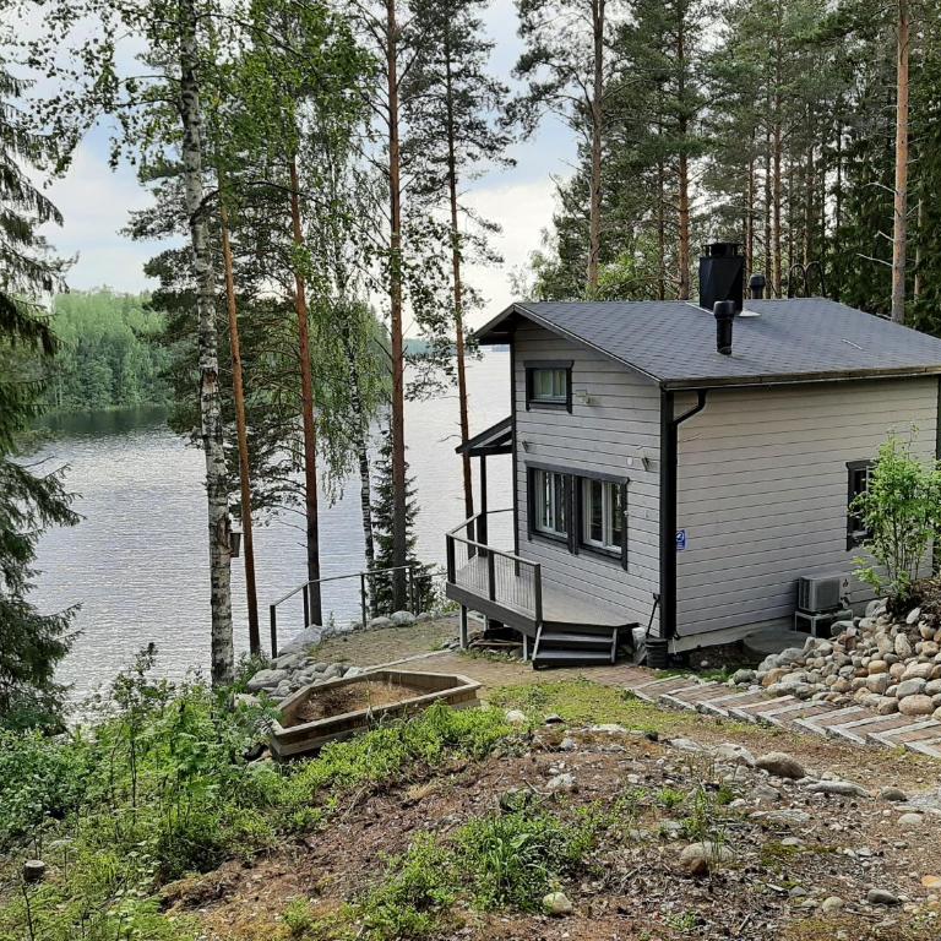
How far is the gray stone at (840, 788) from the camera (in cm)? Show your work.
Edges: (805, 787), (867, 792)
True size ≈ 34.2 cm
Size in pixels = √((867 - 805)² + (792 - 787)²) = 62 px
Focal length ≈ 820 px
Distance = focal length · true size / size in pixels = 820 · 34.2 / 62 = 452.3 cm
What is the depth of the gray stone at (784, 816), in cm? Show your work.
Edges: (750, 817), (810, 817)
True size ≈ 29.4 cm
Size in pixels = 810 - 750 = 60 px
Distance = focal length · true size / size in pixels = 820 · 29.4 / 60 = 401.8 cm
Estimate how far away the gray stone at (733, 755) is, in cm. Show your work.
Edges: (711, 751), (755, 760)
True size ≈ 28.9 cm
Size in pixels = √((755 - 711)² + (760 - 751)²) = 45 px
Distance = focal length · true size / size in pixels = 820 · 28.9 / 45 = 526.6 cm
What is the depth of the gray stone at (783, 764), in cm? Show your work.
Edges: (757, 758), (806, 773)
True size ≈ 30.5 cm
Size in pixels = √((806 - 757)² + (773 - 758)²) = 51 px
Distance = focal length · true size / size in pixels = 820 · 30.5 / 51 = 490.4 cm
